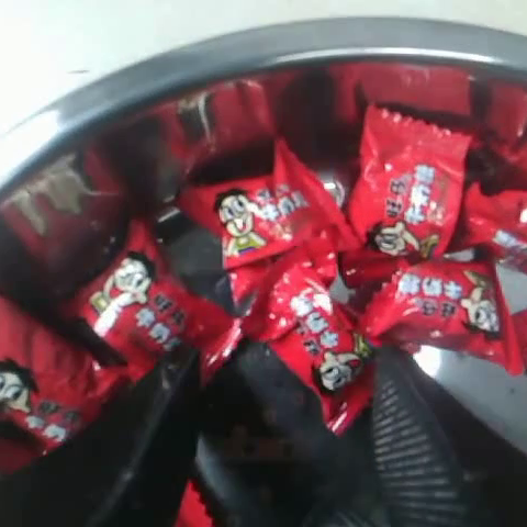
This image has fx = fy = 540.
[request] Is the red candy at (x=444, y=304) within a radius of 20 mm around the gripper fingertips?
(A) Yes (B) No
[reply] (B)
